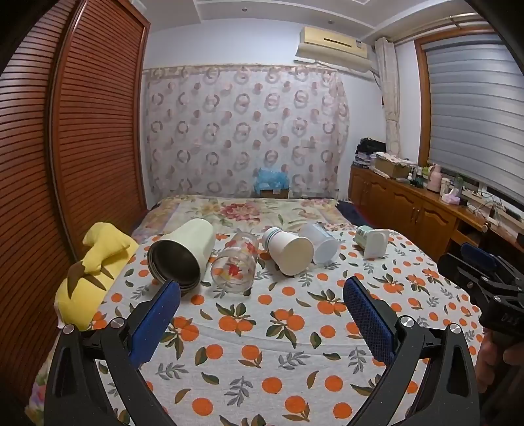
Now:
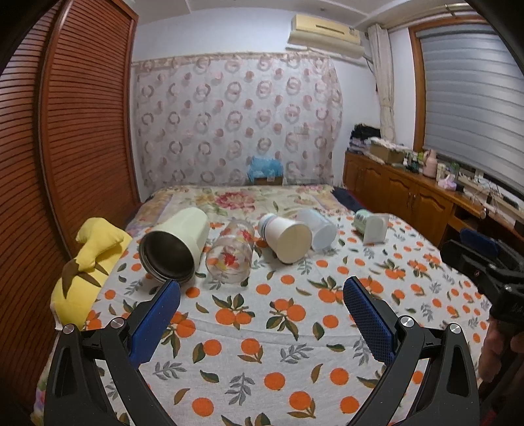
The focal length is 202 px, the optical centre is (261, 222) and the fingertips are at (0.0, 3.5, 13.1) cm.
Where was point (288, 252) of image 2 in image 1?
[290, 265]
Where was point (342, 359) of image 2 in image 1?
[337, 367]
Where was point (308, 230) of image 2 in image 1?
[311, 244]
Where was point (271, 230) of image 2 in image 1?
[274, 243]
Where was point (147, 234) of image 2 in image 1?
[156, 242]
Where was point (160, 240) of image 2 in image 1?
[168, 248]
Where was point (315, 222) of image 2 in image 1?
[317, 237]
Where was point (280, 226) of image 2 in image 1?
[283, 240]
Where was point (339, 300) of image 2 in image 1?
[337, 311]
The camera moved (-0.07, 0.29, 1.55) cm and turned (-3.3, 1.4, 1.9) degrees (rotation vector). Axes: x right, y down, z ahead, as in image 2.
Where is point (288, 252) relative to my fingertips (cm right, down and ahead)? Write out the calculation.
Match in image 1: (290, 265)
Lens distortion: small
Without the rotation = (290, 265) rotated by (3.3, -1.4, -1.9) degrees = (286, 252)
Parallax in x = 286 - 288 = -2 px, too small to triangulate
Depth ≈ 31.7 cm
Right of the camera = (x - centre x) · depth / focal length = (288 - 261) · 31.7 / 202 = 4.2 cm
Down from the camera = (y - centre y) · depth / focal length = (252 - 222) · 31.7 / 202 = 4.7 cm
Offset = (right, down, depth) - fingertips = (4.2, 4.7, 31.7) - (0.0, 3.5, 13.1) = (4.2, 1.2, 18.6) cm
Between the fingers? no
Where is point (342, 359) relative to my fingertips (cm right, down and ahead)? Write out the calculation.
Match in image 1: (337, 367)
Lens distortion: too large to triangulate
Depth ≈ 17.1 cm
Right of the camera ≈ 8.8 cm
Down from the camera ≈ 14.9 cm
Offset = (right, down, depth) - fingertips = (8.8, 14.9, 17.1) - (0.0, 3.5, 13.1) = (8.8, 11.4, 4.0) cm
Between the fingers? no
